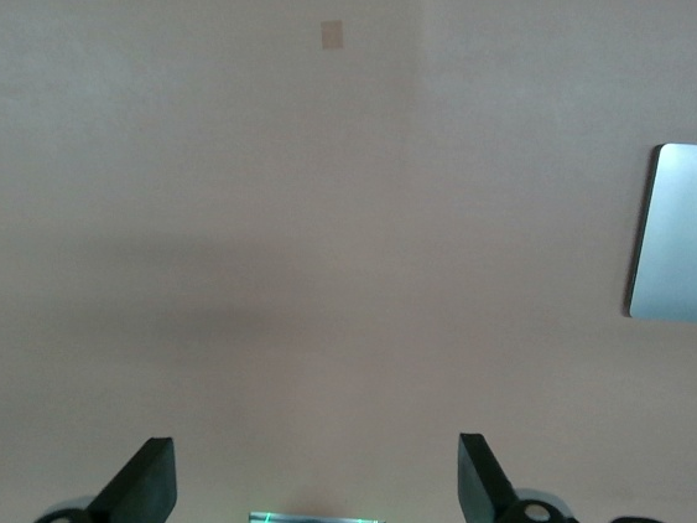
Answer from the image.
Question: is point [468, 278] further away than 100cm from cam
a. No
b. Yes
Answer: a

